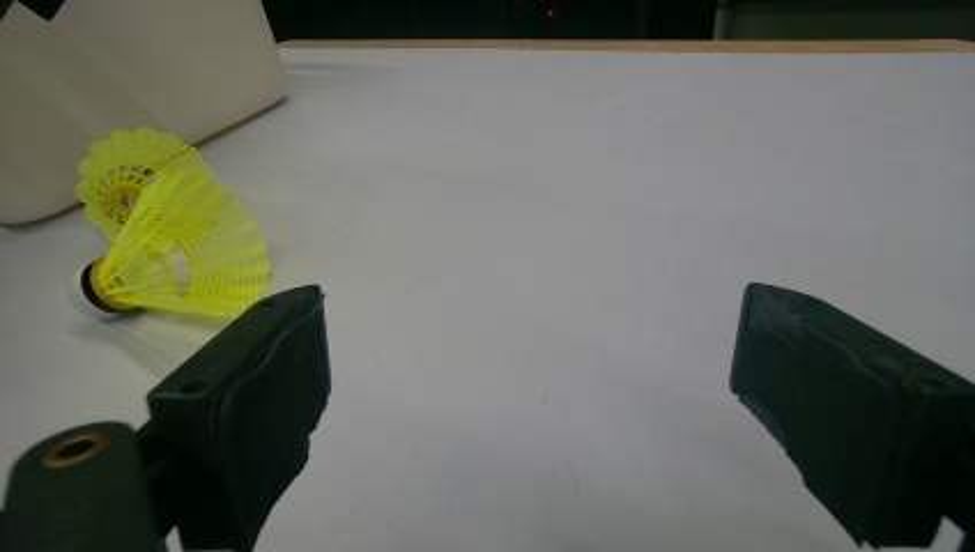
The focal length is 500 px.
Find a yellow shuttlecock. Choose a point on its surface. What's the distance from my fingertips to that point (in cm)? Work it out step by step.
Where the fingertips would meet: at (526, 304), depth: about 11.2 cm
Yellow shuttlecock: at (185, 263), depth: about 21.8 cm
Ahead = object depth - fingertip depth = 21.8 - 11.2 = 10.6 cm
Right of the fingertips: about -14.1 cm
Down from the fingertips: about -1.2 cm
Total distance = sqrt(ahead^2 + right^2 + down^2) = sqrt(10.6^2 + (-14.1)^2 + (-1.2)^2) = 17.7 cm
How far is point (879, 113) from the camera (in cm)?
28.2
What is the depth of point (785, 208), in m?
0.226
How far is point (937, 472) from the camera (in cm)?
6.2
